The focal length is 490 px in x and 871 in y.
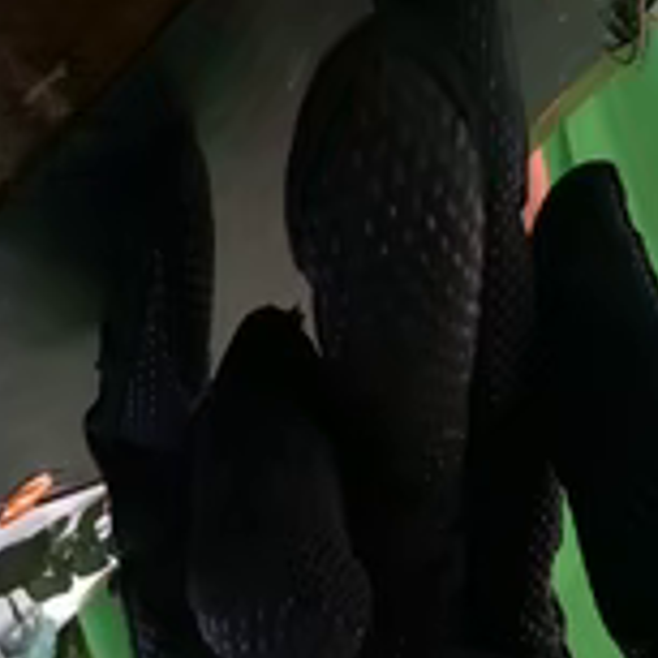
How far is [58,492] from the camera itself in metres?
0.170

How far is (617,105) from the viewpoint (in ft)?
3.793

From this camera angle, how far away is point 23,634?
0.944 feet

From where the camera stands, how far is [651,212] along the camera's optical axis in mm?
1133

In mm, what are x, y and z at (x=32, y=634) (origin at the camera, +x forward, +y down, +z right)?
(287, 101, -173)

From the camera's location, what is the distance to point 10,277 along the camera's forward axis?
8.4 centimetres

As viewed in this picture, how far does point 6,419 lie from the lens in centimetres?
11.5

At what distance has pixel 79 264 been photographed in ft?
0.282

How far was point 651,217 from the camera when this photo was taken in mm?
1133

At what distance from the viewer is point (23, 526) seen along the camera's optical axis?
17.2cm
